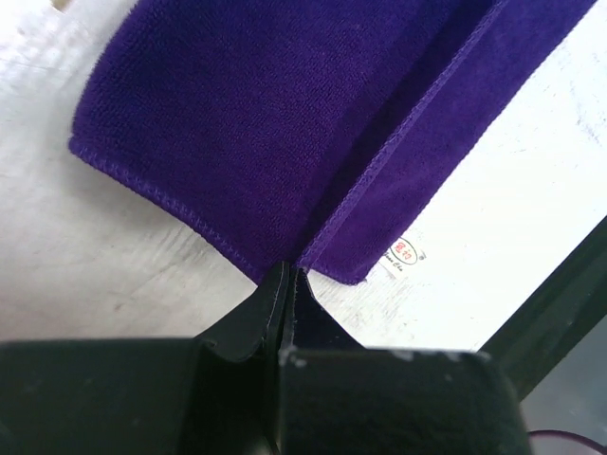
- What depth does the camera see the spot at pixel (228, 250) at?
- ~16.6 centimetres
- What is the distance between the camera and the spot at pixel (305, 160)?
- ~16.5 centimetres
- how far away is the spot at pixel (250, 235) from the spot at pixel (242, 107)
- ~5.5 centimetres
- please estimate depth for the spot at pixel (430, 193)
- ~20.7 centimetres
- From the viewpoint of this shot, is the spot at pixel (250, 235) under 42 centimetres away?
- yep
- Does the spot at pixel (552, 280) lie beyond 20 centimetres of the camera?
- yep
